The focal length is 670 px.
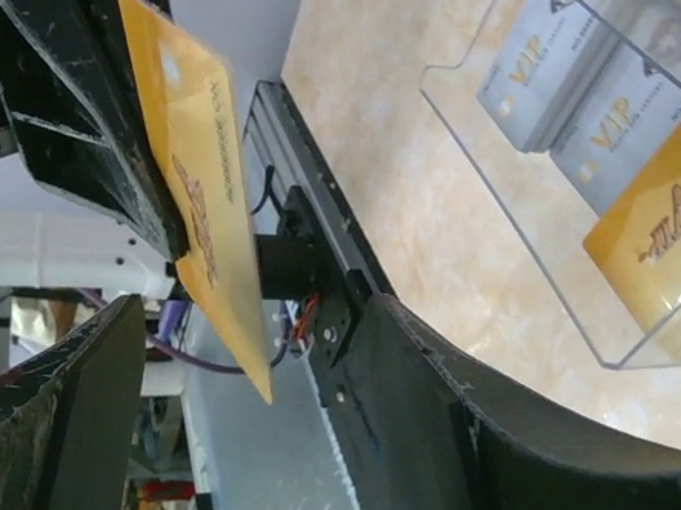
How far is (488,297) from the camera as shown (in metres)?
0.423

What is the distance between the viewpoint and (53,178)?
202mm

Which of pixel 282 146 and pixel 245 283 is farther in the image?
pixel 282 146

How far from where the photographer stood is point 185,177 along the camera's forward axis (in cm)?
14.5

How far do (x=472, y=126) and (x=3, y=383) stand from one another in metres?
0.389

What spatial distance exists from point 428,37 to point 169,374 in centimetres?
81.2

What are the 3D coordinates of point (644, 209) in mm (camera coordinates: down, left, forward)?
(-19, -121, 278)

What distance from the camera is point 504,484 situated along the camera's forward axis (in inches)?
2.69

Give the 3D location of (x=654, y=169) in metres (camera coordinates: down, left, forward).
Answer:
(-0.034, -0.124, 0.275)

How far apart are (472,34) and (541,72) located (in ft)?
0.374

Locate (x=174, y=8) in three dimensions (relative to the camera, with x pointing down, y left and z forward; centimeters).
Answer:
(-29.1, 19.5, 75.2)

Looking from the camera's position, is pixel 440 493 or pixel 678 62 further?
pixel 678 62

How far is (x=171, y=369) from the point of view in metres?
1.125

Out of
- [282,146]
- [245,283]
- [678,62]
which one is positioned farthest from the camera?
[282,146]

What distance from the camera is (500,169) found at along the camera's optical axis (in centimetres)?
41.5

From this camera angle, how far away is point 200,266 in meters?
0.157

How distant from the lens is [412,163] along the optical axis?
0.506m

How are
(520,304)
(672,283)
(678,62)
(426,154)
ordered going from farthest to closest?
(426,154) > (520,304) > (678,62) > (672,283)

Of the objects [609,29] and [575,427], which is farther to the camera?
[609,29]

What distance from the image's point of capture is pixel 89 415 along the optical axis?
0.099m

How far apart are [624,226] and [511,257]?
4.69 inches

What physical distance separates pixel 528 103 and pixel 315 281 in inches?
12.77

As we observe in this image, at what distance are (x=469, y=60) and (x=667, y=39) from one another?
159mm
